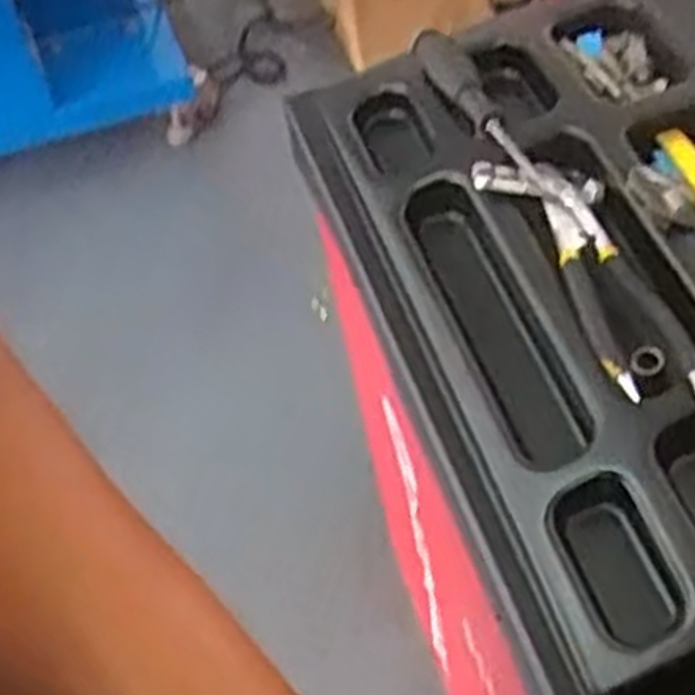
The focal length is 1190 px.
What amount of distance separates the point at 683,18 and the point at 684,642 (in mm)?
486

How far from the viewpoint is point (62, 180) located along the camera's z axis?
2.130 meters

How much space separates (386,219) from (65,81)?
1295mm

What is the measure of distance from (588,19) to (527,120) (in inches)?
5.68

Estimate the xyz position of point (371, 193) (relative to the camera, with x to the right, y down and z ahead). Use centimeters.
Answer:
(1.9, -11.0, 86.4)

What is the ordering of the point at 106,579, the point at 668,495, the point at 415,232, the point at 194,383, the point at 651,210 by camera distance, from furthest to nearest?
the point at 194,383
the point at 415,232
the point at 651,210
the point at 668,495
the point at 106,579

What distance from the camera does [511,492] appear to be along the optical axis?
27.02 inches

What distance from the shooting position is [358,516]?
74.23 inches

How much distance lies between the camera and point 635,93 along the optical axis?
86.0 cm

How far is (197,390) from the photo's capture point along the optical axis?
2.027 meters

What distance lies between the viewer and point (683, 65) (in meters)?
0.839

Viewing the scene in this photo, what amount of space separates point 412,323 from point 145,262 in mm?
1292

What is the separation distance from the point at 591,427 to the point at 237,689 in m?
0.339

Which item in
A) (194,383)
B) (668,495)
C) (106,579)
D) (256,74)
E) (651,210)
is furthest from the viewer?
(256,74)

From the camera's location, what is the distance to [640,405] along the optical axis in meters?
0.660

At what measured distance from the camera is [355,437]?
6.103 feet

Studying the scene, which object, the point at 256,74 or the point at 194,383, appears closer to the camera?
the point at 194,383

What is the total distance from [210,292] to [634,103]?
4.109ft

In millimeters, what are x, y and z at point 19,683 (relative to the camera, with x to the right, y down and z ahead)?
(-102, 107, 394)

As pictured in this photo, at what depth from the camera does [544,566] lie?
65.5 centimetres

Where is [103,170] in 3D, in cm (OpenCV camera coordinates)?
(-40.5, -29.8, 214.0)

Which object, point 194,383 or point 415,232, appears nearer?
point 415,232

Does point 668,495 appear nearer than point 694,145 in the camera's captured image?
Yes
